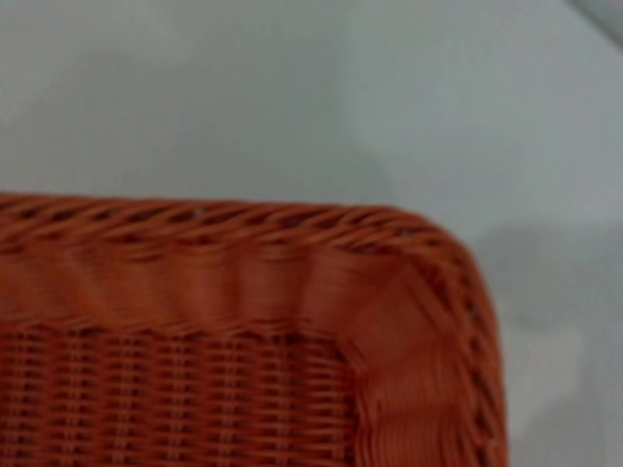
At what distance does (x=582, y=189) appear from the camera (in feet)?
1.03

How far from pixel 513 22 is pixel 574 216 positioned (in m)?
0.11

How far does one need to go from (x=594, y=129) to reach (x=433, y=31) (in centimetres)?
10.2

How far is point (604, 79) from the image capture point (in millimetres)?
330

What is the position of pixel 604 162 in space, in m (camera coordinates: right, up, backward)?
(0.153, 0.039, -0.318)

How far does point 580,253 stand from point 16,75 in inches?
11.63

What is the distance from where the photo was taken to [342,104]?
0.30 metres

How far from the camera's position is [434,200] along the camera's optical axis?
301 mm

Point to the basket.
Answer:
(244,282)

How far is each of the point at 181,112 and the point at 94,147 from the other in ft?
0.15

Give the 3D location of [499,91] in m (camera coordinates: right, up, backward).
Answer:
(0.098, 0.077, -0.319)

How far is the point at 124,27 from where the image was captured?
29.7cm

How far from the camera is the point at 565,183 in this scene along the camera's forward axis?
31.2cm

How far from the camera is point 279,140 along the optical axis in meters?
0.30

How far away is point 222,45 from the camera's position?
0.990 ft
